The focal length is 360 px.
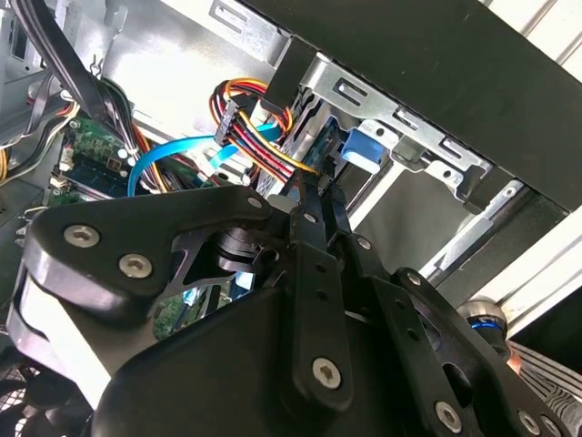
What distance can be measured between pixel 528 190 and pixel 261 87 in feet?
0.401

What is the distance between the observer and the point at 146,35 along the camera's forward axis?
0.269 meters

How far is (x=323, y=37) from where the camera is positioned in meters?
0.111

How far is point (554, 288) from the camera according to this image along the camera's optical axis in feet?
1.319

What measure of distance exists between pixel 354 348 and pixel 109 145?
28.8 centimetres

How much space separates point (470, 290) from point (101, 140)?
29.1 cm

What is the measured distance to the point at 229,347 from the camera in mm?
68

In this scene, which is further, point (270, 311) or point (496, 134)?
point (496, 134)

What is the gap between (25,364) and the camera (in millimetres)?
332

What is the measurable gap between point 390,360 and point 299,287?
25mm

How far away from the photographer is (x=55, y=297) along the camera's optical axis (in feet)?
0.216

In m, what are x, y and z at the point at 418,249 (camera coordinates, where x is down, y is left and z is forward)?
(0.018, -0.071, 0.197)

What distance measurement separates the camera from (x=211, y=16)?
0.370 feet

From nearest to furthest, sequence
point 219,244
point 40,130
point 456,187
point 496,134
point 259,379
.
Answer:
1. point 259,379
2. point 219,244
3. point 496,134
4. point 456,187
5. point 40,130

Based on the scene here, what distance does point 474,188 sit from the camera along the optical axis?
0.481 ft

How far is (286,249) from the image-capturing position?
3.98 inches

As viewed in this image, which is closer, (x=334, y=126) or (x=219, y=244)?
(x=219, y=244)

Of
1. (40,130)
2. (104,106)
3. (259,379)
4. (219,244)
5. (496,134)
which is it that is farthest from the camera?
(40,130)

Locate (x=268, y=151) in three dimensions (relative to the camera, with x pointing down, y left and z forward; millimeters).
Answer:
(-28, 9, 154)

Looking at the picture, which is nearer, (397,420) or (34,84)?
(397,420)

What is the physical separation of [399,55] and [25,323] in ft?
0.404

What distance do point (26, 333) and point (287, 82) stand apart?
0.102m

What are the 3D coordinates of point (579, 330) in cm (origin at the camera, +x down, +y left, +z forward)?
(21.1, -54.1, 66.4)
